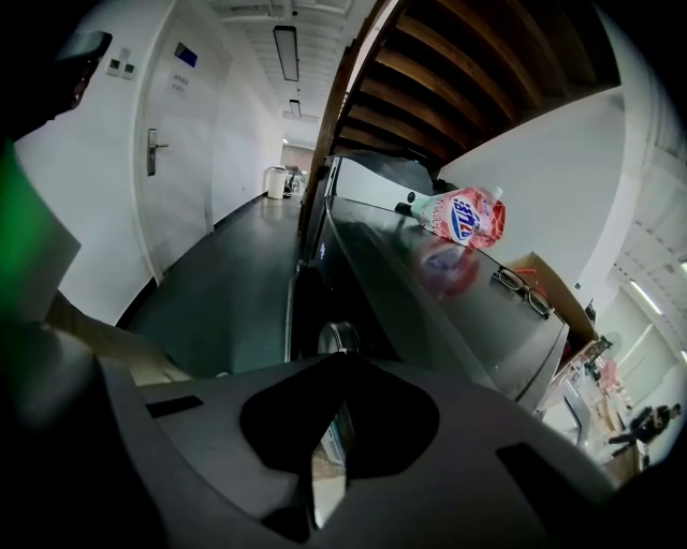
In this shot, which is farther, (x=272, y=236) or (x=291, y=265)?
(x=272, y=236)

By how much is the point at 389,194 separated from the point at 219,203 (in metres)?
2.31

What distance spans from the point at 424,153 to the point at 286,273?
6.600ft

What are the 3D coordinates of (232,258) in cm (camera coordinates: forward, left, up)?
(144.8, 112.5, 16.6)

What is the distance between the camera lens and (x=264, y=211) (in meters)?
2.88

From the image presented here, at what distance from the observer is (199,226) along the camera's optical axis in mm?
1444

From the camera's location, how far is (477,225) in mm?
366

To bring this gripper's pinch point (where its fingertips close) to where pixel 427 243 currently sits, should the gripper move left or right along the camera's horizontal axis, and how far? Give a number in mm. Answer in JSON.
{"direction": "right", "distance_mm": 168}

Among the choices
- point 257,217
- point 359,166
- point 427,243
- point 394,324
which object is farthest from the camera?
point 257,217

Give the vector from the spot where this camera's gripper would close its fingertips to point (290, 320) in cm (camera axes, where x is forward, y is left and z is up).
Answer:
(20.9, 10.2, -3.8)

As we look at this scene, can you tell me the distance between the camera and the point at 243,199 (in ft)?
8.65

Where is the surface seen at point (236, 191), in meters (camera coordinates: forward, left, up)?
(2.261, 1.801, 1.410)

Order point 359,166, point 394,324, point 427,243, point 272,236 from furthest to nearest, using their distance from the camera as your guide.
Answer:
point 272,236 > point 359,166 > point 427,243 > point 394,324

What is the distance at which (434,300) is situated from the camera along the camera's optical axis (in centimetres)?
13.7

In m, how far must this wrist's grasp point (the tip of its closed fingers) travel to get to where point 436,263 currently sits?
0.18

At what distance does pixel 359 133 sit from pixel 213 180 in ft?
5.85

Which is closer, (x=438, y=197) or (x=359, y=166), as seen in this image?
(x=438, y=197)

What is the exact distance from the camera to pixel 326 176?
0.89m

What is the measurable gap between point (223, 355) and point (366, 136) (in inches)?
85.86

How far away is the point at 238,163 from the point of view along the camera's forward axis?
2.06 meters

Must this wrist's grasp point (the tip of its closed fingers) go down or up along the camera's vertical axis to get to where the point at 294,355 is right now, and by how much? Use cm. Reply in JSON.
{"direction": "down", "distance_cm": 10.0}

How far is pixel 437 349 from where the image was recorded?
89 mm

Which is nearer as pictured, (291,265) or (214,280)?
(214,280)

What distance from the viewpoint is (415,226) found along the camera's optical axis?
0.43 meters

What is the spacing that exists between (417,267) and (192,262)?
1873mm

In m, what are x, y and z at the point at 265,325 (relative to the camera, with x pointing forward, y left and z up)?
(0.986, 0.516, -0.330)

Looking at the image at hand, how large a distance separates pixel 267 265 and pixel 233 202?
66.59 inches
